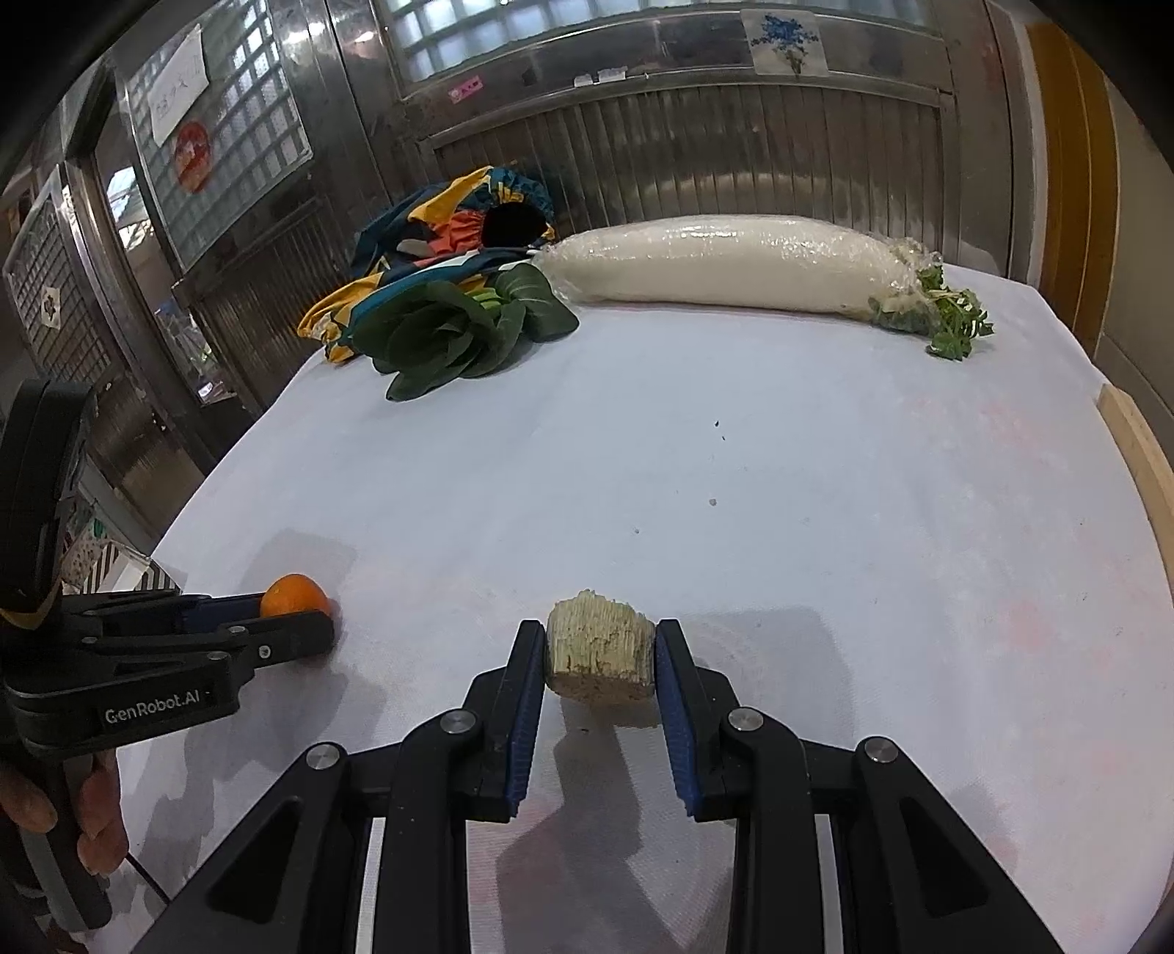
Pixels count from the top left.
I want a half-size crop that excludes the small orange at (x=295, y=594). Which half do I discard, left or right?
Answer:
Left
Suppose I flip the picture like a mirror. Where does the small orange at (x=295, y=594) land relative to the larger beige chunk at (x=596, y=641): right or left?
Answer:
Right
